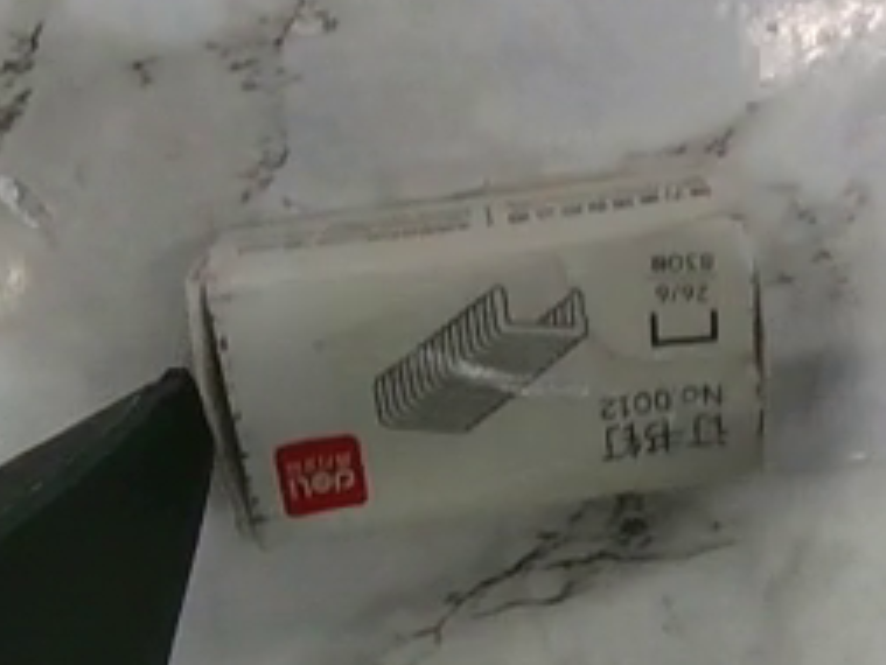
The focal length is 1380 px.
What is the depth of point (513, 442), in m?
0.142
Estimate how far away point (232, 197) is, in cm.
14.5
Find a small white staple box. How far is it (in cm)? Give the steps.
Location: (485, 386)
Edge pixels: (205, 386), (758, 319)
Size in the image = sqrt((758 - 205)**2 + (386 - 319)**2) = 557 px
Actual size ~ 5.6 cm
Depth = focal length * actual size / size in the image = 1380 * 5.6 / 557 = 13.9 cm
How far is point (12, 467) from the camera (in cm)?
11.7
